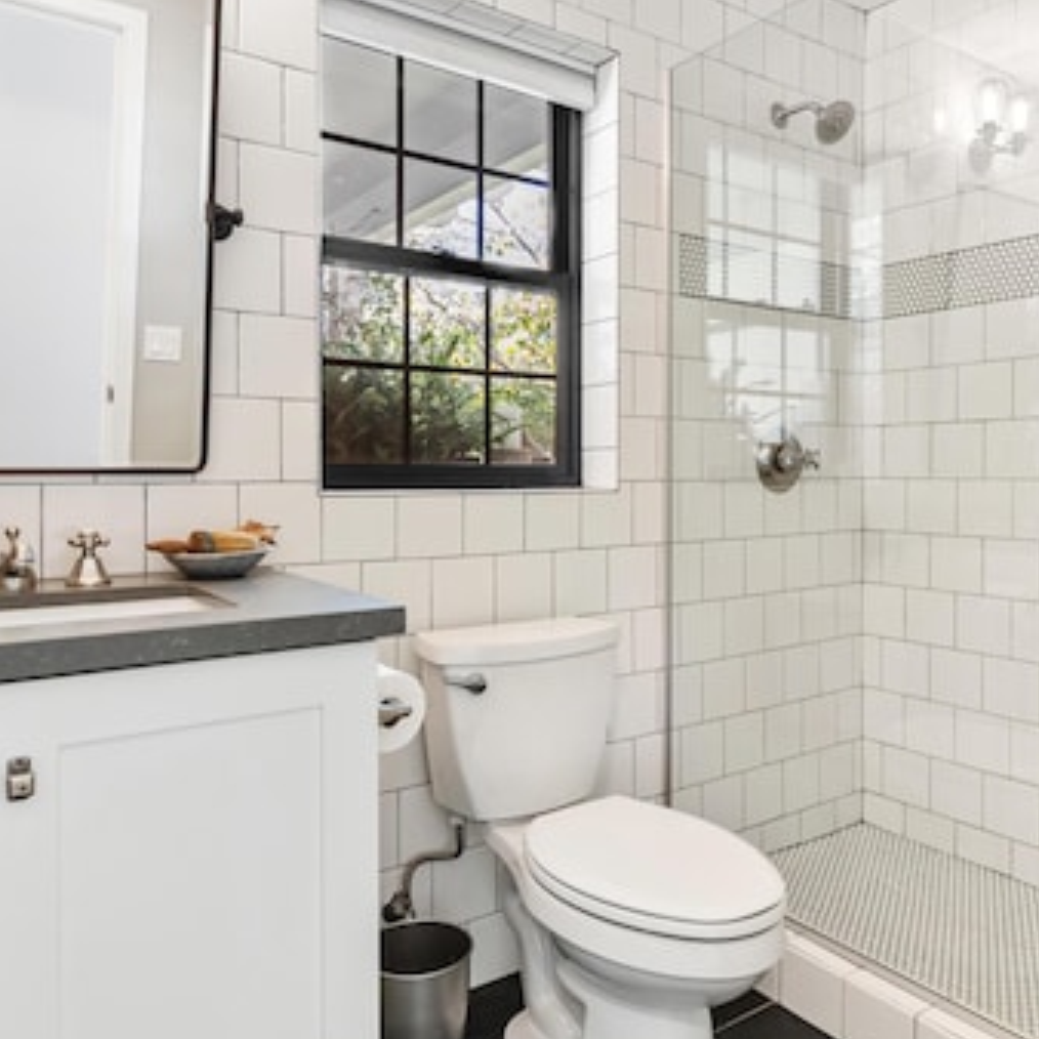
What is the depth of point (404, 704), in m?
1.45
